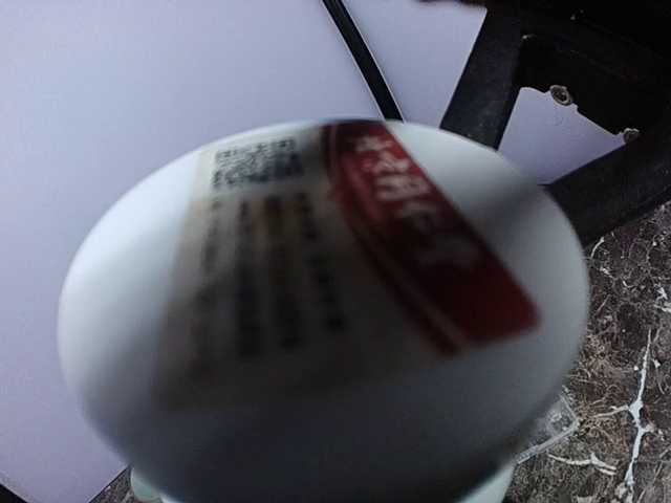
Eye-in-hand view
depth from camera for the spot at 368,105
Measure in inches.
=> The spot at 368,105 sits about 32.9 inches away.
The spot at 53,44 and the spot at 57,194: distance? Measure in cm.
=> Roughly 26.6 centimeters in a straight line.
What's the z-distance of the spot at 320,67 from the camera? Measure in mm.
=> I'd say 743 millimeters.
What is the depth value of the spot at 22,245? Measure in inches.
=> That's 17.1 inches.
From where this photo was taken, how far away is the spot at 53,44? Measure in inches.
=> Looks like 16.3 inches.
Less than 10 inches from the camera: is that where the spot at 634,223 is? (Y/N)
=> N
